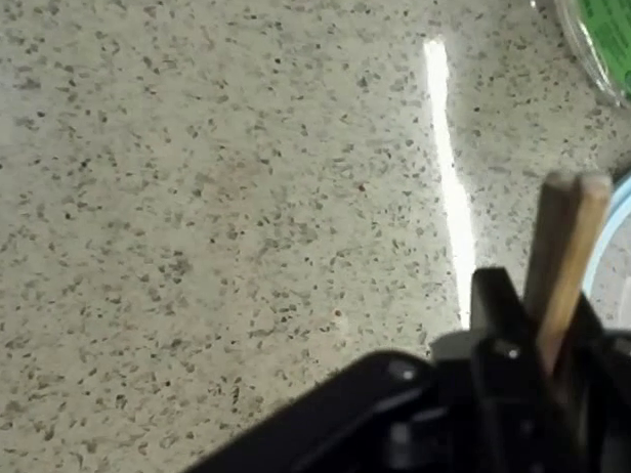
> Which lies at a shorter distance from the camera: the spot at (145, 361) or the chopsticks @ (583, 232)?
the chopsticks @ (583, 232)
